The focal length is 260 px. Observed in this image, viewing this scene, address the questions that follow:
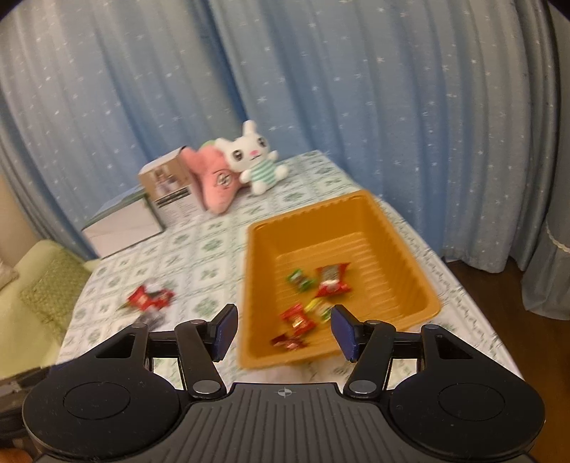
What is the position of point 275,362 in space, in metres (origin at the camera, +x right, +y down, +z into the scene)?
(-0.008, 0.112, 0.242)

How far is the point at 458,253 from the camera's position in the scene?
1.117 meters

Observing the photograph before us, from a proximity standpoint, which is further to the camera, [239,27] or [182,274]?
[239,27]

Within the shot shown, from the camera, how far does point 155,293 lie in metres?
0.476

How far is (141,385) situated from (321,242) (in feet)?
1.371

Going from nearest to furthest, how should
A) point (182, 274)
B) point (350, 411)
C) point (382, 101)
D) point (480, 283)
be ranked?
point (350, 411), point (182, 274), point (382, 101), point (480, 283)

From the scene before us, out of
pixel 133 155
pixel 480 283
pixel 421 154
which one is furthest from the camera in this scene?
pixel 480 283

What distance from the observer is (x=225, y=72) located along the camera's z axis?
684 mm

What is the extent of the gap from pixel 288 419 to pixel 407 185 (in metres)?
0.997

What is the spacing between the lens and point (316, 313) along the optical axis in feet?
1.107

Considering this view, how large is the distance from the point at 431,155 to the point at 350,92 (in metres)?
0.379

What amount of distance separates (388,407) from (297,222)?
0.401m

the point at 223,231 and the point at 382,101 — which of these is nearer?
the point at 223,231

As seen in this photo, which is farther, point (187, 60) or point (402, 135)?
point (402, 135)

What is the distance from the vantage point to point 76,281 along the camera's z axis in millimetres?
1085

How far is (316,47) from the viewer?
2.162 ft

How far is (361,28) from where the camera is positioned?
584mm

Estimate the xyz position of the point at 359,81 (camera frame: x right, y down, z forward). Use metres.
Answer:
(0.242, -0.529, 0.708)

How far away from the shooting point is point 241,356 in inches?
10.20

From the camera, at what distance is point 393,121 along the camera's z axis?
0.764 m

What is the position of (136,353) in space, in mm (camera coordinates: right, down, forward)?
(-44, 32, 67)

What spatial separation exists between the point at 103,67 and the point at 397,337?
119.8 cm

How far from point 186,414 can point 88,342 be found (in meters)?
0.585
